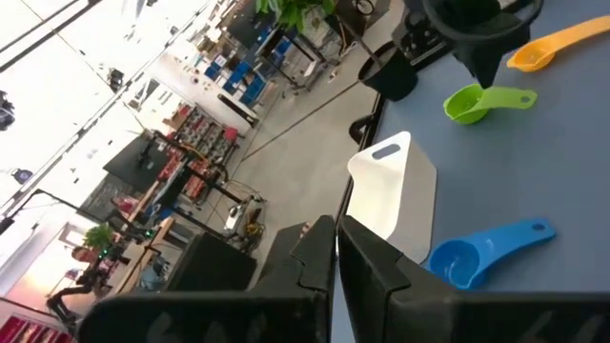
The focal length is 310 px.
Question: Give the 3D distance separating the blue cup at column 477, row 256 and point column 119, row 266.
A: 50.7 ft B: 23.5 ft C: 5.0 ft D: 10.9 ft
Answer: D

Question: Give the 3D distance separating point column 150, row 106 and point column 313, row 74.
A: 4.3 ft B: 19.5 ft C: 9.1 ft
Answer: C

Question: Give the 3D distance separating point column 68, row 279 and point column 26, row 217.
A: 1.1 ft B: 3.0 ft C: 1.9 ft
Answer: B

